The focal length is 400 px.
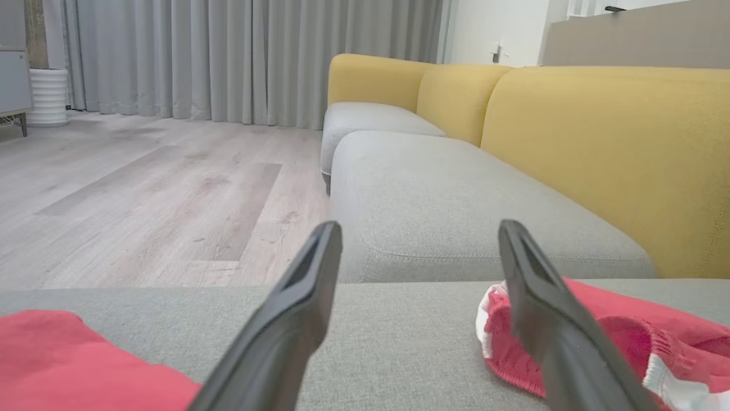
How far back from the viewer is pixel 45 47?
8.891ft

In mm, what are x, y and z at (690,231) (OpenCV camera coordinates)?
(584, 48, 646)

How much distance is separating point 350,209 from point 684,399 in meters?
0.642

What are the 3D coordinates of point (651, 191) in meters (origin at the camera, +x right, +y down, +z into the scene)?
(0.571, -0.028, 0.729)

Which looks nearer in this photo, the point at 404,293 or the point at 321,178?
the point at 404,293

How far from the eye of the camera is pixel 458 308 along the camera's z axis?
0.388m

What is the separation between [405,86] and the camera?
274.1 cm

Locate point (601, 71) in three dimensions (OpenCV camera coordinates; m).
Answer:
(0.628, -0.357, 0.987)

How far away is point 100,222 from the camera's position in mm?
1439

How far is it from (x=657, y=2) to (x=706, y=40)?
595 mm

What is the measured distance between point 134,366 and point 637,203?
0.865 m

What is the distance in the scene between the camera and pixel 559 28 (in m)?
1.634

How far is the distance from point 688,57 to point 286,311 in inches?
53.65

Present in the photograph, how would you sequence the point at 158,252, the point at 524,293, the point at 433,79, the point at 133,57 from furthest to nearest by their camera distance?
the point at 133,57, the point at 433,79, the point at 158,252, the point at 524,293

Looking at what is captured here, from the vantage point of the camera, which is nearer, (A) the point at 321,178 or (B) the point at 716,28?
(B) the point at 716,28

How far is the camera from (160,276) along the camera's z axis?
1144 mm

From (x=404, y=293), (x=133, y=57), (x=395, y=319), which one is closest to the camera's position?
(x=395, y=319)

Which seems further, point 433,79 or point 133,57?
point 133,57

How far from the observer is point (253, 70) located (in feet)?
11.352

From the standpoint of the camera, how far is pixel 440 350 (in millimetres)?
318

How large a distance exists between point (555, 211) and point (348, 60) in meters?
2.304

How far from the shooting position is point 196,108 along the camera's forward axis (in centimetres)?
350.8

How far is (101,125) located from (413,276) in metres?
3.058
